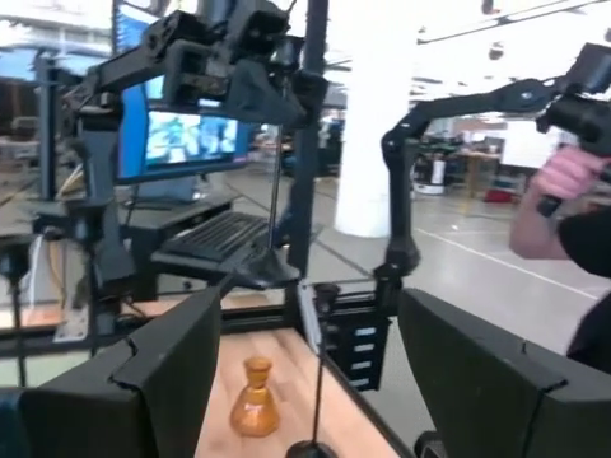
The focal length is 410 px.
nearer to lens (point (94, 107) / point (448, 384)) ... Point (448, 384)
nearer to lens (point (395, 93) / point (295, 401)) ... Point (295, 401)
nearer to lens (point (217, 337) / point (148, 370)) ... Point (148, 370)
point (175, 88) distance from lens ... 37 centimetres
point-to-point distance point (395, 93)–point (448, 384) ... 387 centimetres
